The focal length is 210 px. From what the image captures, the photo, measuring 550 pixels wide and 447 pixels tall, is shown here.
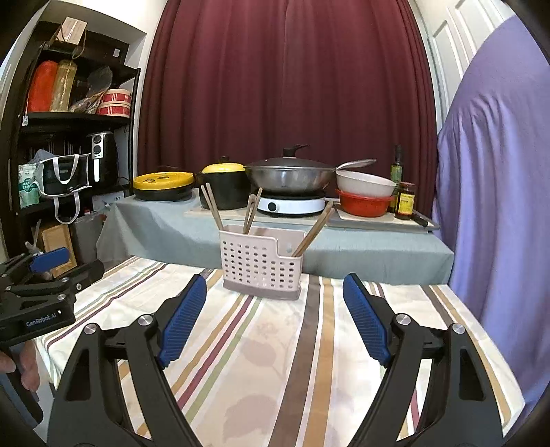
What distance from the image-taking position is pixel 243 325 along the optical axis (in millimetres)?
361

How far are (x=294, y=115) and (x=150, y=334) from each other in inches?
42.61

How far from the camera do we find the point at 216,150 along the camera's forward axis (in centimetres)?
113.5

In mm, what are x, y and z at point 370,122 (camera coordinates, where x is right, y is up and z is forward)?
(479, 499, 905)

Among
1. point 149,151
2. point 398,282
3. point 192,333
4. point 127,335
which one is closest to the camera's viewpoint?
point 127,335

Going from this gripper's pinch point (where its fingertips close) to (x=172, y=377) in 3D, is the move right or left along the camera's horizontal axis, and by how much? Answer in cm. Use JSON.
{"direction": "left", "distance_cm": 15.2}

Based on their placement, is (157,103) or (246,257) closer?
(246,257)

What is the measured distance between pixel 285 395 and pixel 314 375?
5.6 cm

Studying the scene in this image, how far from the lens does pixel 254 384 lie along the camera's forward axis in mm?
231

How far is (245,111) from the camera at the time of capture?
3.359 feet

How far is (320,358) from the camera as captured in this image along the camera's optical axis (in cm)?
28.2

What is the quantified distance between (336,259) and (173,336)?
53.8 cm

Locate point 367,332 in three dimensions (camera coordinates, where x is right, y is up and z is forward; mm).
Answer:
(45, -54, 86)

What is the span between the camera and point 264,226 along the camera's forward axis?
65.0 cm

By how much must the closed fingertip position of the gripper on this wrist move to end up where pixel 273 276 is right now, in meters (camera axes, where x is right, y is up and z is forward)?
(-0.005, -0.078, 0.311)

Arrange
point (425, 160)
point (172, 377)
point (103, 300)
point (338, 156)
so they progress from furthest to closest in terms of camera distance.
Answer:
point (338, 156)
point (425, 160)
point (103, 300)
point (172, 377)

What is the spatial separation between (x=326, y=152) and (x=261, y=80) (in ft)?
1.749

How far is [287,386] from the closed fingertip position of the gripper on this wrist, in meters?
0.218

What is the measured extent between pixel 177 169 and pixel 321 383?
1.273m

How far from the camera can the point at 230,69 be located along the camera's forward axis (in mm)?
966

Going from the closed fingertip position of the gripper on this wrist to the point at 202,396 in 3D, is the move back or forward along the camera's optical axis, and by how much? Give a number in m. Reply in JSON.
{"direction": "forward", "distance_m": 0.070}

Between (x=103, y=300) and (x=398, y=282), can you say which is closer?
(x=103, y=300)

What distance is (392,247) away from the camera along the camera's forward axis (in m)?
0.533

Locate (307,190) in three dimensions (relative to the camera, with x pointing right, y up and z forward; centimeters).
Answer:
(9.9, 9.9, 64.8)

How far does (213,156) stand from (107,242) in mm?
745

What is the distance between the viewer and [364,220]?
620mm

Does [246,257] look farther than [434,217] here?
No
